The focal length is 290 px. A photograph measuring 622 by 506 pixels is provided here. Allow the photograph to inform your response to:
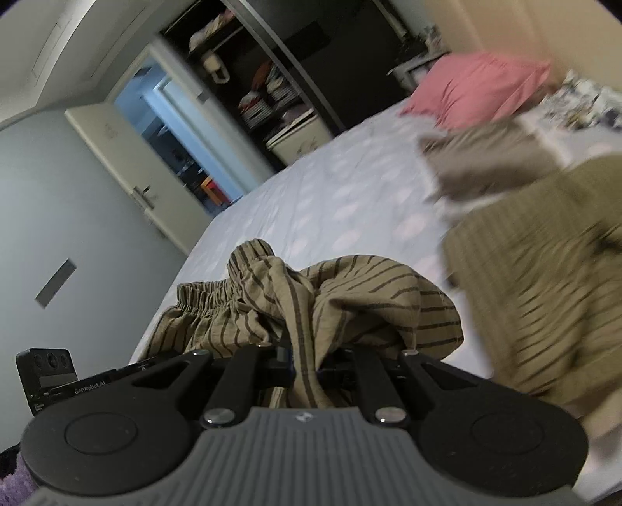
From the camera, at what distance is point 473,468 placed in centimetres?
3.7

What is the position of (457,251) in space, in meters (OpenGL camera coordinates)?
(0.145, 0.010, -0.254)

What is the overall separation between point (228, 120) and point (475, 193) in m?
2.552

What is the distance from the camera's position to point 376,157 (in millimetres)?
991

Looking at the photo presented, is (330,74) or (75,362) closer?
(75,362)

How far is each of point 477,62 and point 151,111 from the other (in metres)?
4.380

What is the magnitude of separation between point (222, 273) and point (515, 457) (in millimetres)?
1091

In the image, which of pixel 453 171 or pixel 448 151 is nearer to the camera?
pixel 453 171

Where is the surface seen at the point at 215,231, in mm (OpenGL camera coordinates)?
(-543, 180, -1662)

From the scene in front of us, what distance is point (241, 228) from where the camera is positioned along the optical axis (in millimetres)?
1327

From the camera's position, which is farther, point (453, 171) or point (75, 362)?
point (75, 362)

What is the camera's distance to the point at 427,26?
141.7cm

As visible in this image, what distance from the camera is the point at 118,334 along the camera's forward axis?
1.690 meters

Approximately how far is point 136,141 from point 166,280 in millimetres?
1466

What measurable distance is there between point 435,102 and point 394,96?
147.0 cm

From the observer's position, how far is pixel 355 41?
187.6 centimetres

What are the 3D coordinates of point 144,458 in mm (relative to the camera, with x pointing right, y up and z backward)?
(-30, -37, -39)

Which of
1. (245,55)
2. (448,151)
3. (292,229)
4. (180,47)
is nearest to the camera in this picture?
(448,151)

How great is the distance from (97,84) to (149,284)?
2251mm

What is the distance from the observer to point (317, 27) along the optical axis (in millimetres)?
1829

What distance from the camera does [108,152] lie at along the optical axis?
6.295ft

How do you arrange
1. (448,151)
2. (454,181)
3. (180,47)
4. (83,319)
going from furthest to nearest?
(180,47) → (83,319) → (448,151) → (454,181)

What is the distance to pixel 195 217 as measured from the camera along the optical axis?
279.1 centimetres
